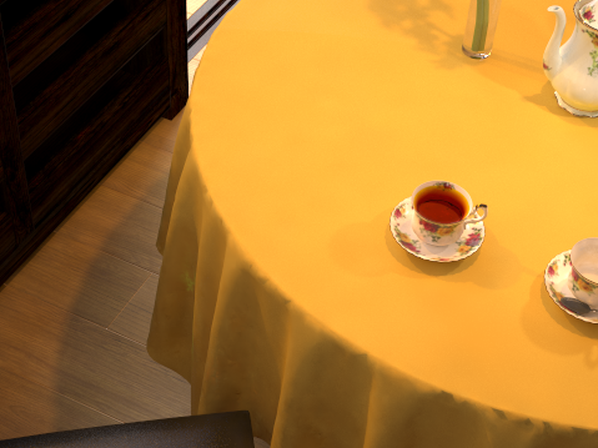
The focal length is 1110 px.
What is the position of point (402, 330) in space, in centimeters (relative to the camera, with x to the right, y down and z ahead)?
(14, 15, 154)

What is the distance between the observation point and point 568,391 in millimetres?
1476

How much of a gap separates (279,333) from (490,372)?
32cm

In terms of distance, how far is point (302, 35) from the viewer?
2.00 metres

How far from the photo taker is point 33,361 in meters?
2.33

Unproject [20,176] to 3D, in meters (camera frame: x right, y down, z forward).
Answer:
(-0.57, -0.10, 2.31)

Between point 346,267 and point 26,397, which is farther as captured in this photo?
point 26,397

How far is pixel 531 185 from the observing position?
1.75 m

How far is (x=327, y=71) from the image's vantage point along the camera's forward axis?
1.93 m

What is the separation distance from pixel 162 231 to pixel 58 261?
1.72 feet

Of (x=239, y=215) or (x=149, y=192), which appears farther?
(x=149, y=192)

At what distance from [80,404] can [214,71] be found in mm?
766

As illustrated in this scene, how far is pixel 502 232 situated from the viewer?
1.67 m

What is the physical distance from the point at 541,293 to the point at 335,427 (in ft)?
1.19

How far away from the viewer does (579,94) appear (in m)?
1.82

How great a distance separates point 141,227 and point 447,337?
1224 mm

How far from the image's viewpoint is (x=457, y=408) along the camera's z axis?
1.47 m

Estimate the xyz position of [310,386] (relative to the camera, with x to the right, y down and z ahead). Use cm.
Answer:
(2, 23, 160)

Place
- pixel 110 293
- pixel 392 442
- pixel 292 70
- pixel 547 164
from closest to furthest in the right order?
pixel 392 442, pixel 547 164, pixel 292 70, pixel 110 293

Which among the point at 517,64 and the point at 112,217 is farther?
the point at 112,217

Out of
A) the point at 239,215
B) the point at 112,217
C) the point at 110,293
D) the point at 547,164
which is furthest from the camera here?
the point at 112,217

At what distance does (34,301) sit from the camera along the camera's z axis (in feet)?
8.00

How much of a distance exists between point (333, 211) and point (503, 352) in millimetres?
345
